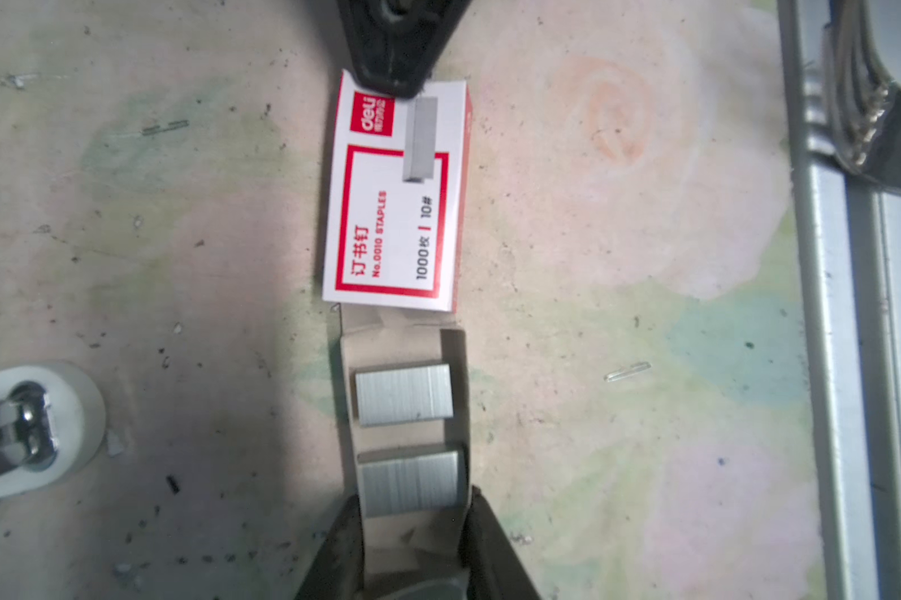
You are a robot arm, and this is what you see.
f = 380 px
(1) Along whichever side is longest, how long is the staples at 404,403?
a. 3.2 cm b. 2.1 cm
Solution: b
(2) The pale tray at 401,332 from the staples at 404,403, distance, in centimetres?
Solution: 1.5 cm
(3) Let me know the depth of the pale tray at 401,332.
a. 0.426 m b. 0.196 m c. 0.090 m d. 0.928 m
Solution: c
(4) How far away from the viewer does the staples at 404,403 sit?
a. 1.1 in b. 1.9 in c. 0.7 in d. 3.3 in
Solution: d
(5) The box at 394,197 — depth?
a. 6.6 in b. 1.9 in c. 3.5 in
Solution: c
